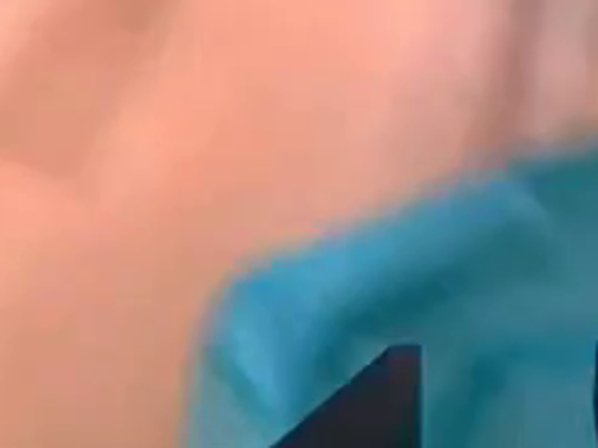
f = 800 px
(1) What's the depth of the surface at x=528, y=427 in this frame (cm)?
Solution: Somewhere near 17 cm.
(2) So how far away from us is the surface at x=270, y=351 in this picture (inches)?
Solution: It's 7 in away.
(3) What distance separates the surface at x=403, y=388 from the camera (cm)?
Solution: Its depth is about 9 cm.
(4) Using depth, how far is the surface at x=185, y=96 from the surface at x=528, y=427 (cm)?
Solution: My estimate is 11 cm.
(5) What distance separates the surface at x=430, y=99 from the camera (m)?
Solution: Around 0.21 m.
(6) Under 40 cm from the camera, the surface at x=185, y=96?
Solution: Yes.
